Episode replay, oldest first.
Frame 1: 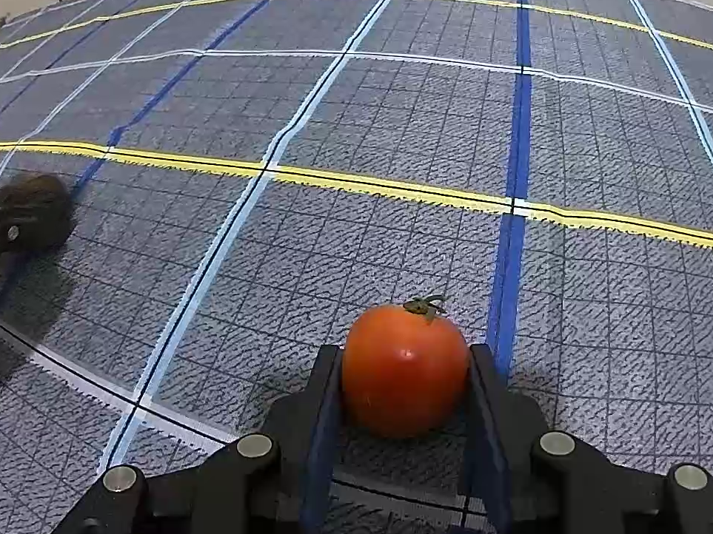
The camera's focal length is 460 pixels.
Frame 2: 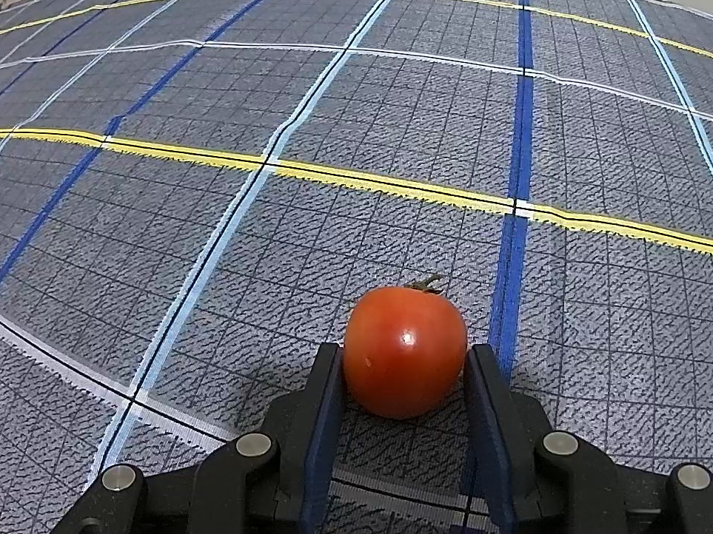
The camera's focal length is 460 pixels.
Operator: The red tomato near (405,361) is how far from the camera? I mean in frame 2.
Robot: around 10.1 centimetres
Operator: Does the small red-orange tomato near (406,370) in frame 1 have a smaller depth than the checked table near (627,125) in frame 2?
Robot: yes
